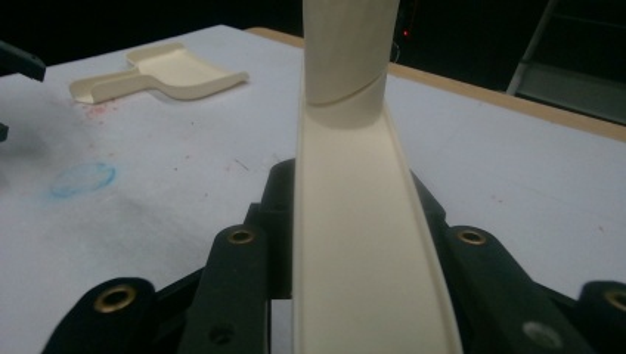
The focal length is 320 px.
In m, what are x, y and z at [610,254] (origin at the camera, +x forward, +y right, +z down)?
(0.224, 0.210, 0.055)

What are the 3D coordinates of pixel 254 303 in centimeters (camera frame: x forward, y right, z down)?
(5.5, -1.0, 2.2)

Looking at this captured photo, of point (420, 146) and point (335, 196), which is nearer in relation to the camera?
point (335, 196)

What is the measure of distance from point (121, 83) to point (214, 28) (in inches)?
11.84

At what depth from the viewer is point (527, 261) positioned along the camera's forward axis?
217mm

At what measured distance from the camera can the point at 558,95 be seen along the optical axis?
1.408m

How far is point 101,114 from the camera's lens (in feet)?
1.171

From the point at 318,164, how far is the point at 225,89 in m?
0.359

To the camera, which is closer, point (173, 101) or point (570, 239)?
point (570, 239)

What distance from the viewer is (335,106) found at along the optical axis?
0.342 ft

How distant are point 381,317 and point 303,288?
1.6 cm

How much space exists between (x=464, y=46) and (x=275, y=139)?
1638 mm

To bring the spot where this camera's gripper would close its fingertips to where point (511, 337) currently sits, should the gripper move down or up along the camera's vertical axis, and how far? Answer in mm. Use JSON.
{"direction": "down", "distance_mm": 18}

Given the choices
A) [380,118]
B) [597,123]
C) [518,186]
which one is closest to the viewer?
[380,118]

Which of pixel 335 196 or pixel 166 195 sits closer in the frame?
pixel 335 196

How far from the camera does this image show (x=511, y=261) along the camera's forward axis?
6.5 centimetres

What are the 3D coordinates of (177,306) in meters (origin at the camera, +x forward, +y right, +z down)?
(0.068, -0.029, 0.027)

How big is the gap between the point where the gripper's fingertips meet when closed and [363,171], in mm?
26

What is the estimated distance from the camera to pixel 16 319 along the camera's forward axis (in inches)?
7.00

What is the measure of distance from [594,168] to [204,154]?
371 mm

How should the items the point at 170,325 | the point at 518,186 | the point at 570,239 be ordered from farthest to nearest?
the point at 518,186 > the point at 570,239 > the point at 170,325

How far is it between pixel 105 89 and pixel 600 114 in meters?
1.762

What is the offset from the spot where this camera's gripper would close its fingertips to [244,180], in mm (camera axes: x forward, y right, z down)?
(162, -67, -3)

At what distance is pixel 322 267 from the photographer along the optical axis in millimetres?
69

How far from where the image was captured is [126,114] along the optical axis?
0.357m

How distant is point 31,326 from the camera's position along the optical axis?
17.5 centimetres

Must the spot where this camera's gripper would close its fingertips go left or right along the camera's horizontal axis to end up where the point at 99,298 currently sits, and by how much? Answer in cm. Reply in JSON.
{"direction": "left", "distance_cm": 4.8}
